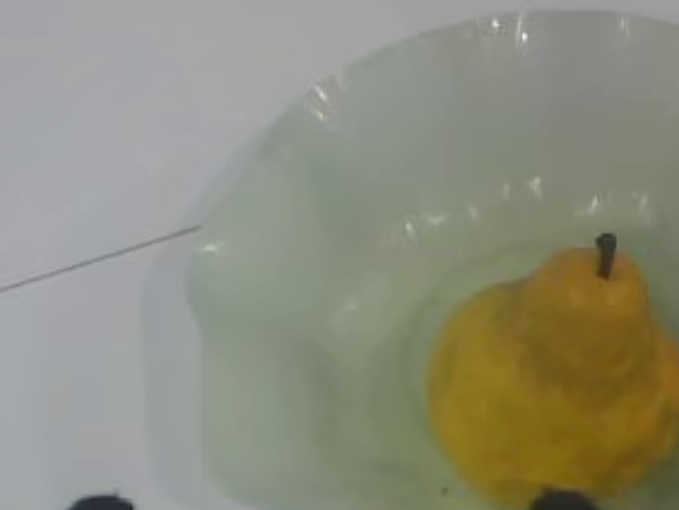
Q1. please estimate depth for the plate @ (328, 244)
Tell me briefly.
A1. Seen from the camera, the plate @ (328, 244) lies at a depth of 41.6 cm.

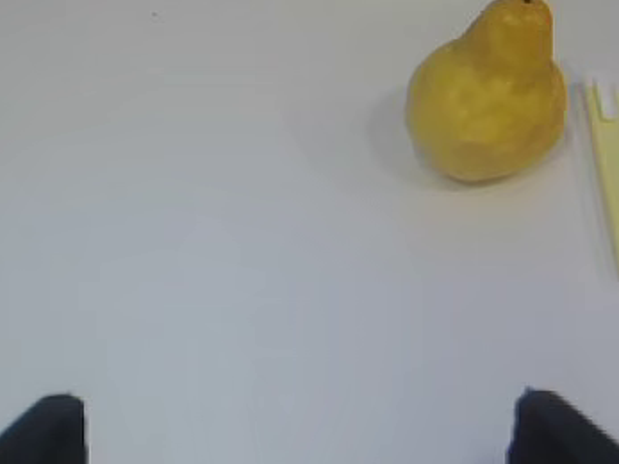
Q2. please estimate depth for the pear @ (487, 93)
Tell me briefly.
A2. Seen from the camera, the pear @ (487, 93) lies at a depth of 39.6 cm.

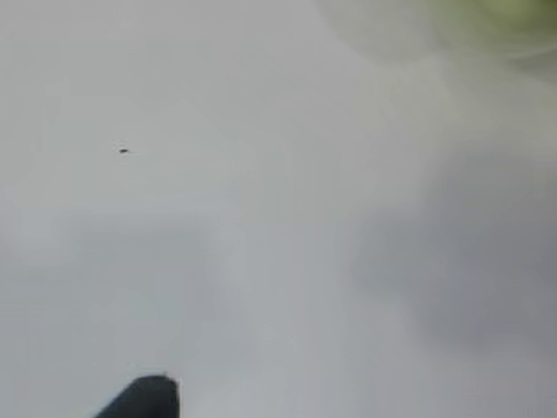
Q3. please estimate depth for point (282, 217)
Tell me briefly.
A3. Seen from the camera, point (282, 217) lies at a depth of 28.4 cm.

